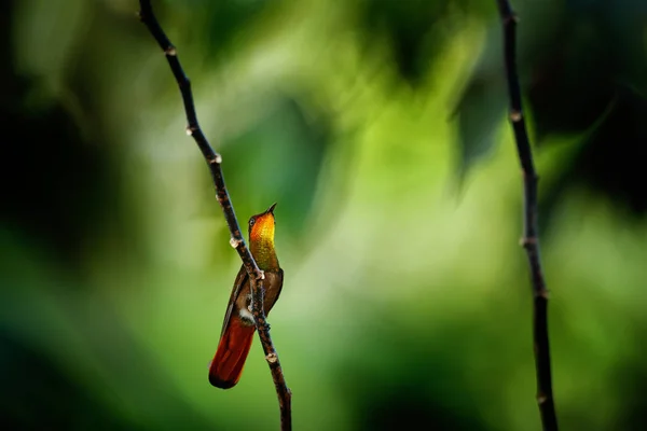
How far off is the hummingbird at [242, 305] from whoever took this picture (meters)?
Looks like 0.523 meters.
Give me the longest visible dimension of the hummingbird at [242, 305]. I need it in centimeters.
Maybe 8.0 centimeters.
